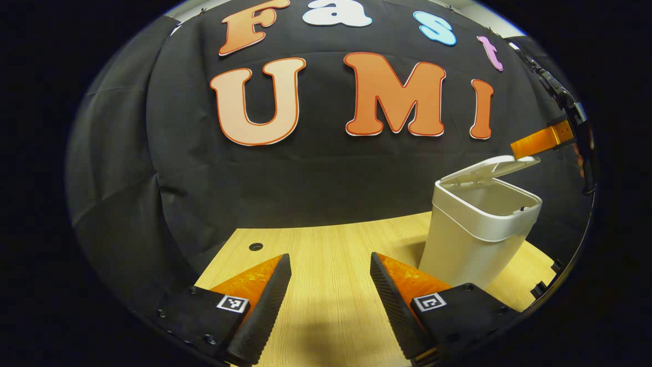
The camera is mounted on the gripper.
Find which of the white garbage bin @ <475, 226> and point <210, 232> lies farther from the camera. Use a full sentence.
Of the white garbage bin @ <475, 226> and point <210, 232>, the one with the larger depth is point <210, 232>.

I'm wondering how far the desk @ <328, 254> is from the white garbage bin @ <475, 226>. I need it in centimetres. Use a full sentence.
The distance from the white garbage bin @ <475, 226> to the desk @ <328, 254> is 39.8 cm.

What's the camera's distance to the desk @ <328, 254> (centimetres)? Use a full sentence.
The desk @ <328, 254> is at a depth of 48.0 cm.

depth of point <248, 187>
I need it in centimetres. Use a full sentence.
Along the camera's viewing axis, point <248, 187> is 54.7 cm out.

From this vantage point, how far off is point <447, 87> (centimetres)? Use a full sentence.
Point <447, 87> lies at roughly 42.1 cm from the camera.

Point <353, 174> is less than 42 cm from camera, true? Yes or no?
no

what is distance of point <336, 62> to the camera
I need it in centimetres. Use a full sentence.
Point <336, 62> is at a depth of 39.8 cm.

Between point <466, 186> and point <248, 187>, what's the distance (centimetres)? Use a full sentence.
The vector from point <466, 186> to point <248, 187> has a length of 62.3 cm.

